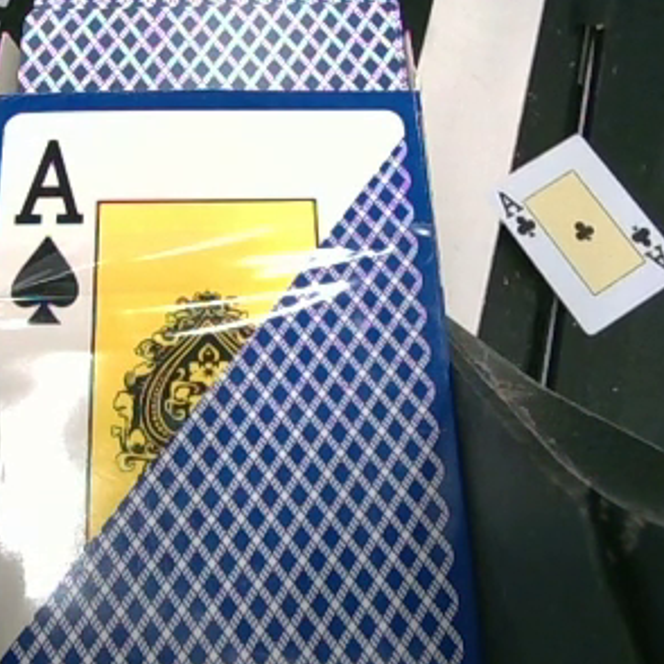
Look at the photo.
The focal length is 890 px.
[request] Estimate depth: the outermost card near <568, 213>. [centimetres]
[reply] approximately 44.4 cm
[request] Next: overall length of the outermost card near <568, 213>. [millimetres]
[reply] approximately 87 mm
